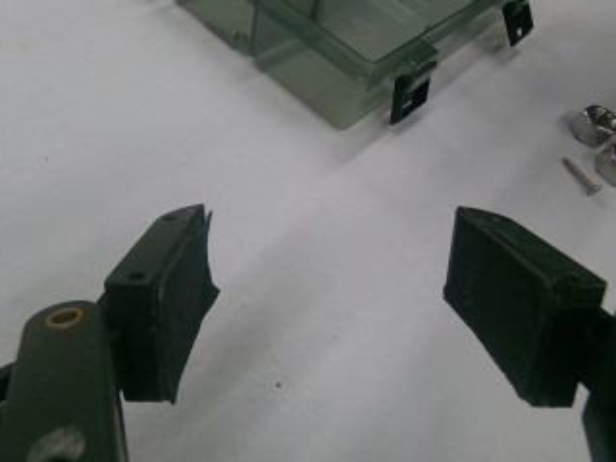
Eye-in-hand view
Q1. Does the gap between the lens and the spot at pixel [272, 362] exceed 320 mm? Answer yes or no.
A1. no

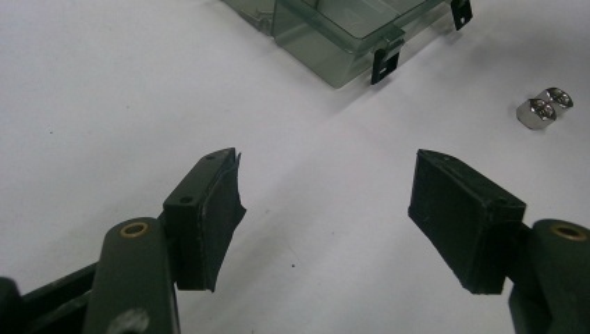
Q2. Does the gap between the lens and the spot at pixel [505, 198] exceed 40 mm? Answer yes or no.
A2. yes

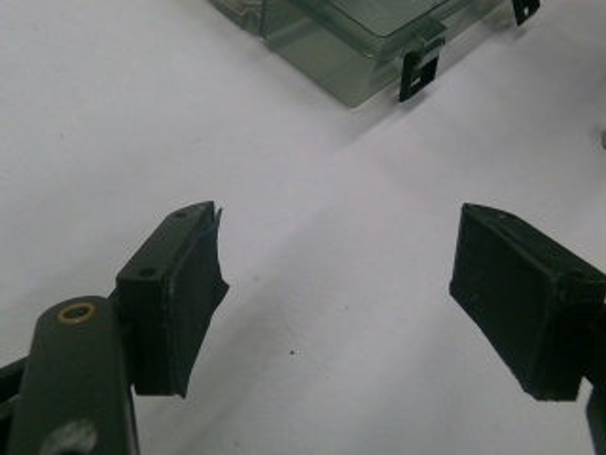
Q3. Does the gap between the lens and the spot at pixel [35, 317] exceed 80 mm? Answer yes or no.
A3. yes

